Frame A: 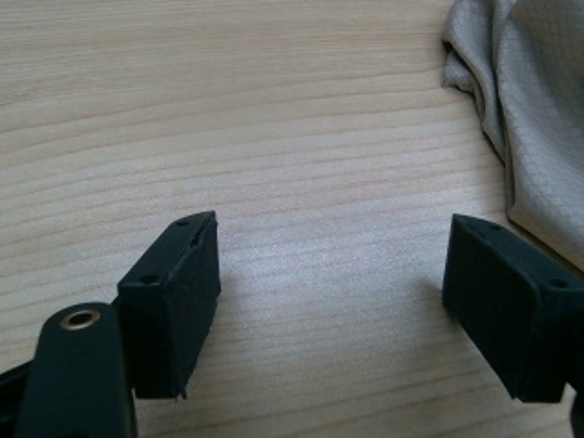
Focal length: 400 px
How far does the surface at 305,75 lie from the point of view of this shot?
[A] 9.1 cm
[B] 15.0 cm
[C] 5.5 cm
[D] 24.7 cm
B

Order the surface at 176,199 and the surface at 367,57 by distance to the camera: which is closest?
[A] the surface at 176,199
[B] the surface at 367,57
A

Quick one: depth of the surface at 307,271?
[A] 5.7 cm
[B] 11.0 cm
B

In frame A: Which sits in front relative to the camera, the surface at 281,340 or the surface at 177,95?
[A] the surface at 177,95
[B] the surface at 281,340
B

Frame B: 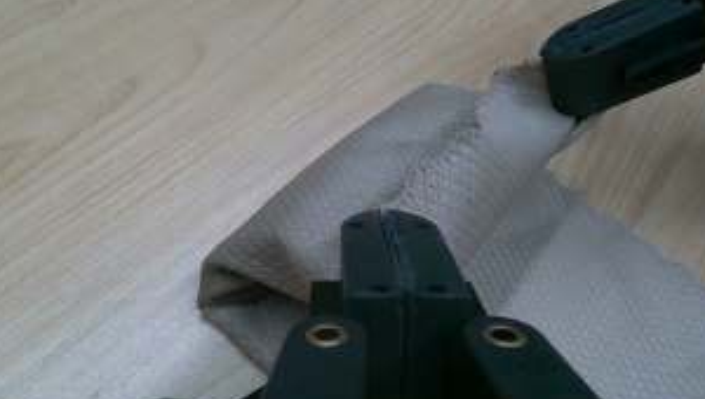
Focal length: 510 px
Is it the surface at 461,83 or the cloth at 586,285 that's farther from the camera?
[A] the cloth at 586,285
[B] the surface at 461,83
B

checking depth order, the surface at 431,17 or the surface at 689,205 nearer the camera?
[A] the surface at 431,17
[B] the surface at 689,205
B

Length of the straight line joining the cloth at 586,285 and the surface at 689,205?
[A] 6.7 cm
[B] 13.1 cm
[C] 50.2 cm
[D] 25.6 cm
A

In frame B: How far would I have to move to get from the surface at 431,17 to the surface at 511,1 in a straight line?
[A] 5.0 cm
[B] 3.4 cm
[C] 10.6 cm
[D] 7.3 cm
A

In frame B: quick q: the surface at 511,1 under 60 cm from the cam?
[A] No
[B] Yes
B

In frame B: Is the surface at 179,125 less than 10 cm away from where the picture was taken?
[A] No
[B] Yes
A

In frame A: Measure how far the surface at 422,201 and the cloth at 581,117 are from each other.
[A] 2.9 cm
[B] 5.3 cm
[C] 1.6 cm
B

